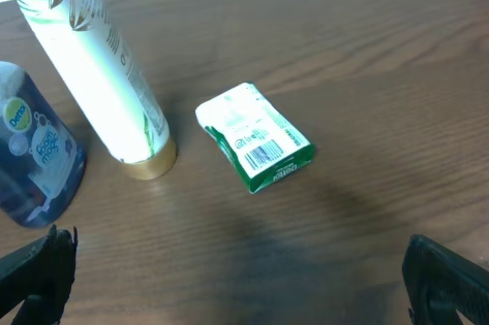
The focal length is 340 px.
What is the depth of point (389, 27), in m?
0.359
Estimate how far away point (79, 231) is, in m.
0.246
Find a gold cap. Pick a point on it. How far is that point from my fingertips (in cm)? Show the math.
Where the fingertips would meet: at (237, 260), depth ≈ 9.5 cm
Gold cap: at (148, 169), depth ≈ 25.8 cm
Ahead = object depth − fingertip depth = 25.8 − 9.5 = 16.3 cm
Right of the fingertips ≈ -6.9 cm
Down from the fingertips ≈ -1.0 cm
Straight-line distance = √(ahead² + right² + down²) = √(16.3² + (-6.9)² + (-1.0)²) = 17.7 cm
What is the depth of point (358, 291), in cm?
19.4
